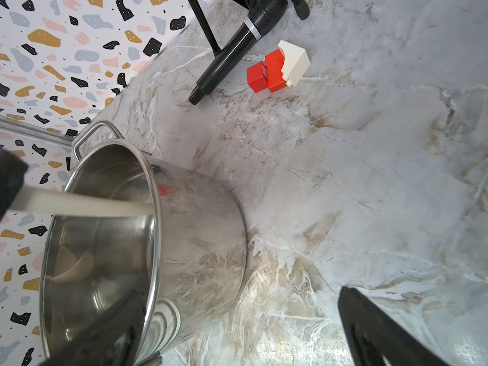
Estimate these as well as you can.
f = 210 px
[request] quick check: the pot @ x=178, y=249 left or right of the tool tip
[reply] Left
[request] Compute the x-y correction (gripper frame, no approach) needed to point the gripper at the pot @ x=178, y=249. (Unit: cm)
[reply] Left 6.3 cm / down 5.1 cm
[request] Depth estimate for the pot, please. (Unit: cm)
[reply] 19.2 cm
